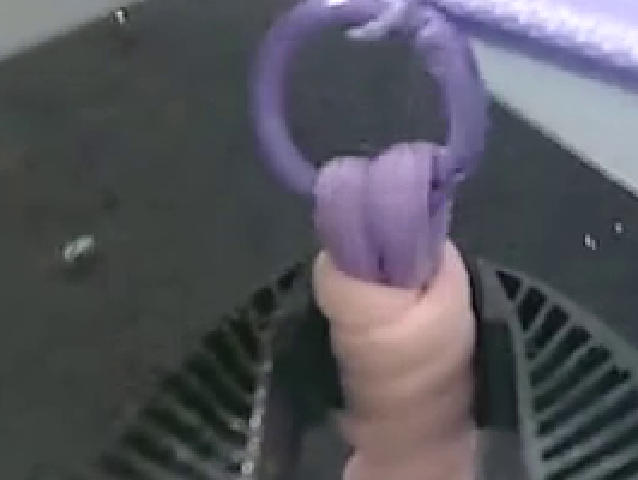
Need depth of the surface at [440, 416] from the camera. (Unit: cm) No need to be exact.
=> Close to 12 centimeters.
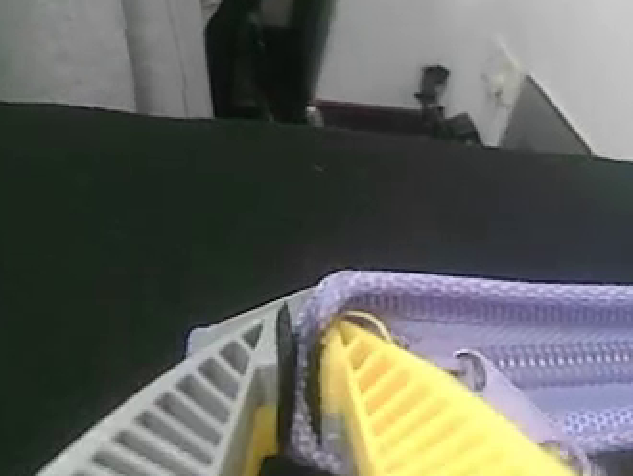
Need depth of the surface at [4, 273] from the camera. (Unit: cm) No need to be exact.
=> Close to 37 centimeters.
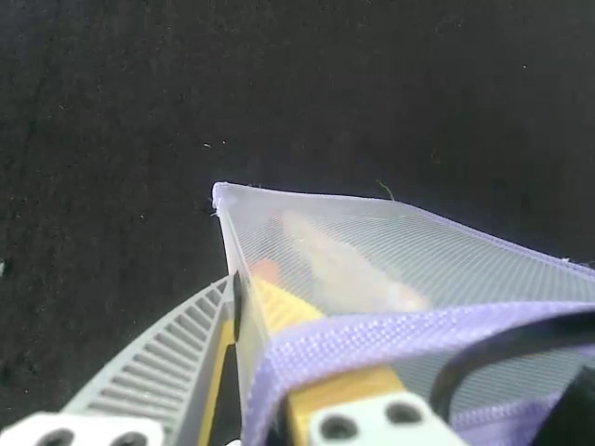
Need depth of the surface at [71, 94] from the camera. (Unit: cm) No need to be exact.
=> Close to 24 centimeters.
